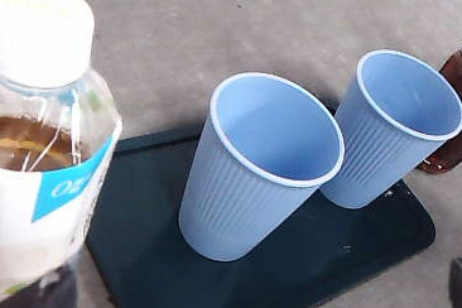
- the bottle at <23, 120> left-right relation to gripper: left
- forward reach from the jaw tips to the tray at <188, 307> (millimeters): 189
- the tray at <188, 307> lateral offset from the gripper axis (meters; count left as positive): 0.05
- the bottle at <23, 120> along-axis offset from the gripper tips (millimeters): 65
